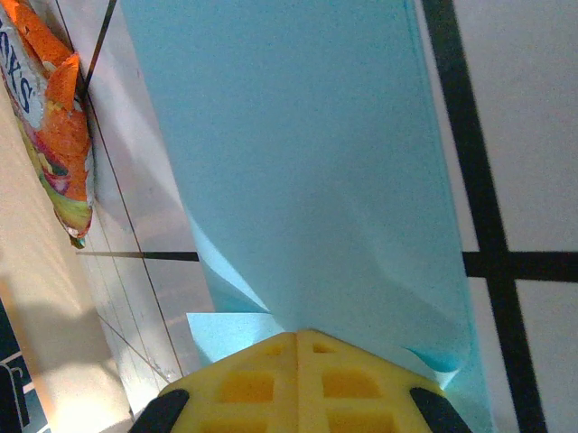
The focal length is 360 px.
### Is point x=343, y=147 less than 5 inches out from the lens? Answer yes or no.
yes

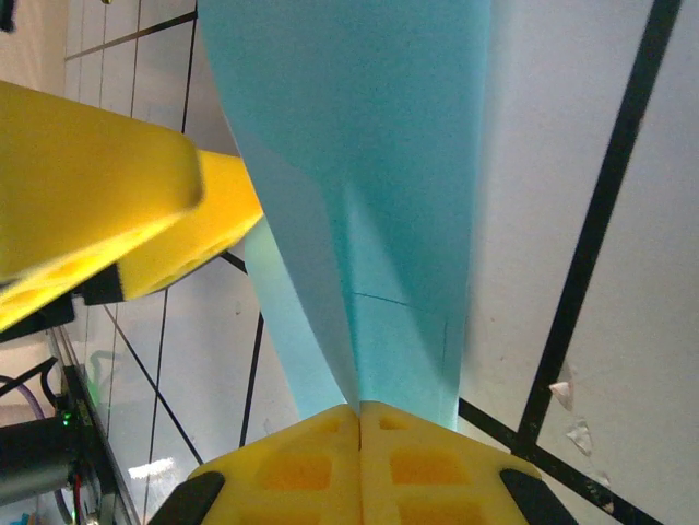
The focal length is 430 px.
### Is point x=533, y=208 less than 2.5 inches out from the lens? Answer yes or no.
no

